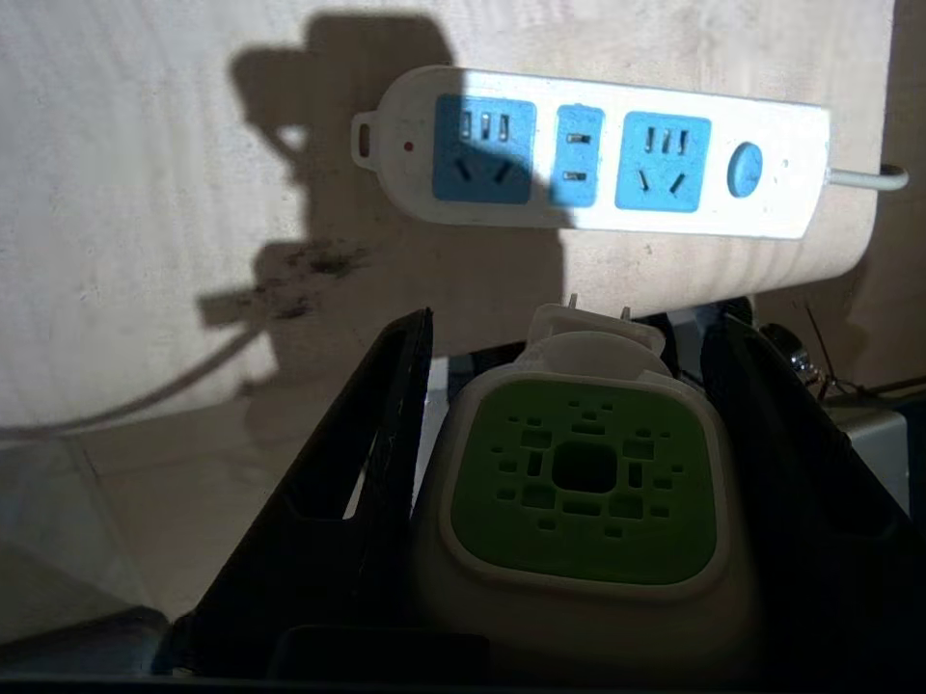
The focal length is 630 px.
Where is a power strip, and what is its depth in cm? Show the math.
Pixel: (763, 116)
Edge pixels: (352, 136), (824, 183)
Apparent size = √((824 − 352)² + (183 − 136)²) = 474 px
True size ≈ 18.5 cm
Distance from the camera = focal length × true size ÷ apparent size = 630 × 18.5 ÷ 474 = 24.6 cm
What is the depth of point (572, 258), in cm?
27.0
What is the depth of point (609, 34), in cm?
24.2
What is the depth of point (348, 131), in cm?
23.4
